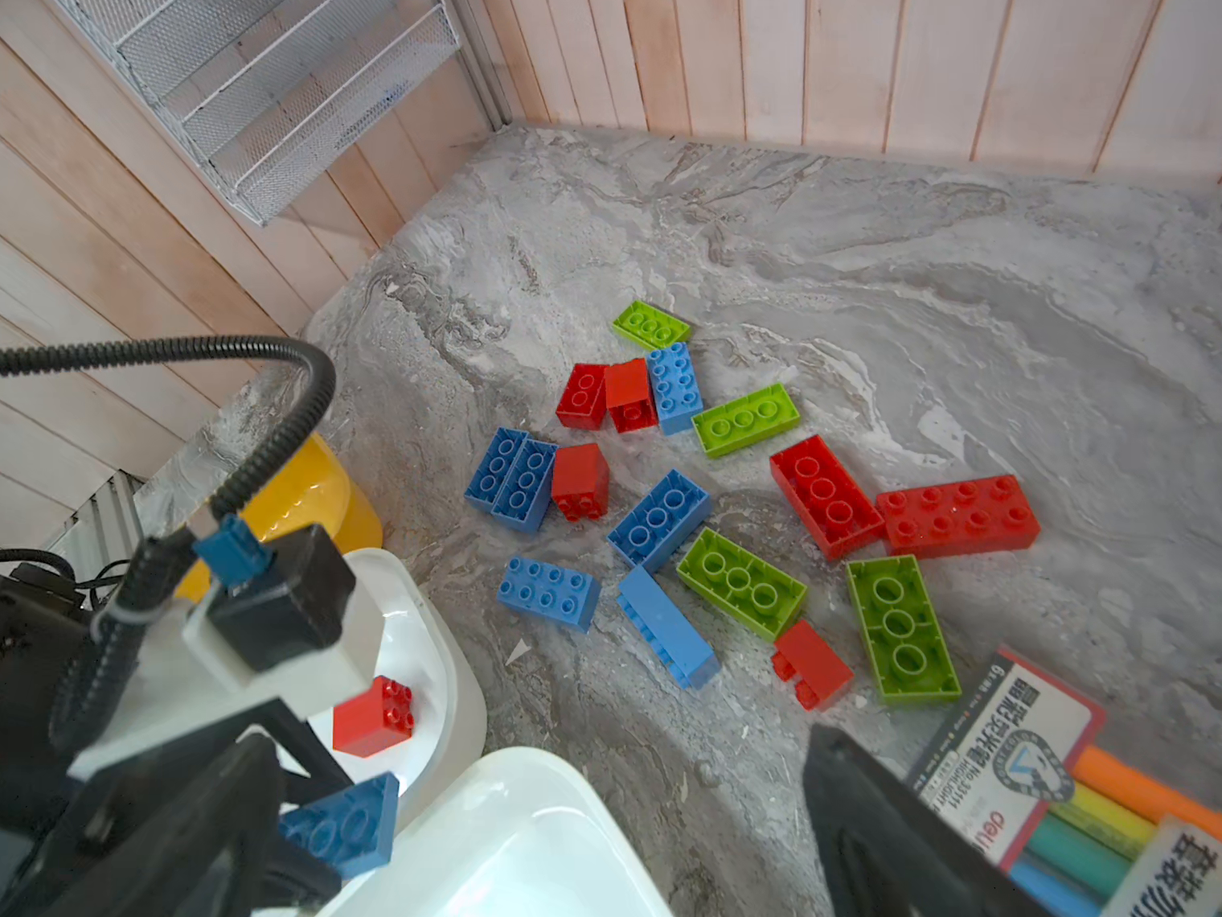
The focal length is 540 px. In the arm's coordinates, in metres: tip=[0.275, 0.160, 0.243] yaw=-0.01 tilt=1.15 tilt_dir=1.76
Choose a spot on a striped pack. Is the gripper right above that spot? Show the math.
Striped pack: pixel (1005, 757)
Going straight down, the gripper lands at: (720, 837)
Gap right in the image ≈ 0.125 m
Gap up in the image ≈ 0.022 m
Image right, in the arm's axes = (cos(yaw), sin(yaw)) = (cos(-0.01), sin(-0.01)) = (1.000, -0.010)
Image up, in the arm's axes = (-sin(yaw), cos(yaw)) = (0.010, 1.000)
Move = gap right × image right + gap up × image up = 0.125 × (1.000, -0.010) + 0.022 × (0.010, 1.000) = (0.125, 0.021) m
Goal = tip + move = (0.275, 0.160) + (0.125, 0.021) = (0.400, 0.181) m
Length of the move = √(0.125² + 0.021²) = 0.127 m
Lined up (within 0.02 m)? 0.127 ≥ 0.02, so no
